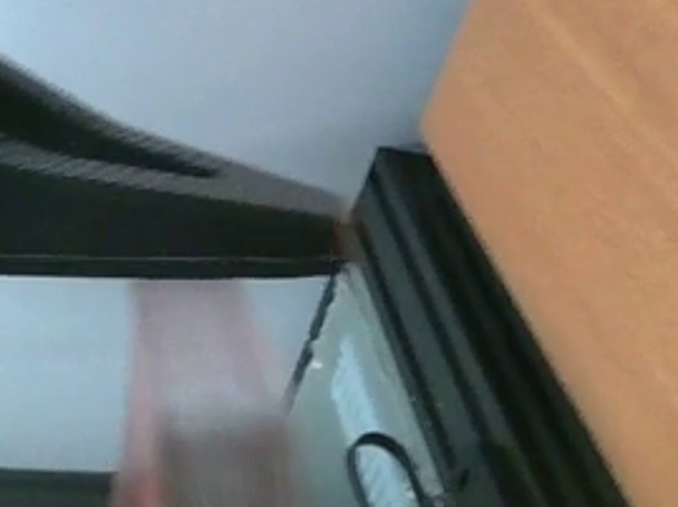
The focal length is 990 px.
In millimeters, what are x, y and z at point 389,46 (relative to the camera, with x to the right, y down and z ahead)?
(25, -105, 512)

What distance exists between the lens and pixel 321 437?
1.896 ft

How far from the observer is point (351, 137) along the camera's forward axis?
0.542 meters

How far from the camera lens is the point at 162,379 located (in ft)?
0.233

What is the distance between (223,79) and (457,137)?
0.129 metres

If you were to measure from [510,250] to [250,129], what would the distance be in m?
0.184

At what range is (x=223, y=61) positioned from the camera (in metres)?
0.500

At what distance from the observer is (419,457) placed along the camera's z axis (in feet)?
1.487

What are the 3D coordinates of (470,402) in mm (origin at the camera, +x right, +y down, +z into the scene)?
(55, 63, 417)

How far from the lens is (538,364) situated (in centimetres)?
37.2

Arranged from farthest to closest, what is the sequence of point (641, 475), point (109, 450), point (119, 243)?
1. point (109, 450)
2. point (641, 475)
3. point (119, 243)

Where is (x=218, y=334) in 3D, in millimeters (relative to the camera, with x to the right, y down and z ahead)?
(-10, 7, 81)

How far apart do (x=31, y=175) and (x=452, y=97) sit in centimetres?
38.5

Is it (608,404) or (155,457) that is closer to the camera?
(155,457)

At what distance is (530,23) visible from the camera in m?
0.403

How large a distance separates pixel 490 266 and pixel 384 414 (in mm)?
112

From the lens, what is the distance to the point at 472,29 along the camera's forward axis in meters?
0.452

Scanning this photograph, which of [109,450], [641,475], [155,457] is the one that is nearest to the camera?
[155,457]

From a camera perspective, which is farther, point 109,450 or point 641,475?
point 109,450

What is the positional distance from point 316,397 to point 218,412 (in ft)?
1.745

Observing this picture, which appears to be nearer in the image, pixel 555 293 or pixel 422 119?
pixel 555 293

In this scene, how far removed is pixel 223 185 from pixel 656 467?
235mm

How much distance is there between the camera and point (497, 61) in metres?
0.426
